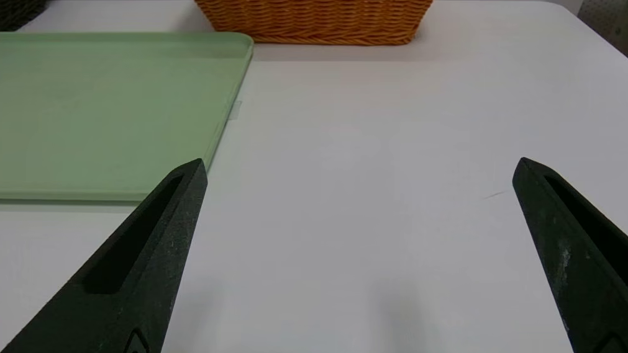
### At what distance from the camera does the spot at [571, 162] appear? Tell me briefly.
Looks like 28.7 centimeters.

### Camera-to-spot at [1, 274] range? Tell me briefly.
Roughly 22.4 centimeters.

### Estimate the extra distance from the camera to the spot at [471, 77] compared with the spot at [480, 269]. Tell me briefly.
Around 17.3 centimeters, I think.

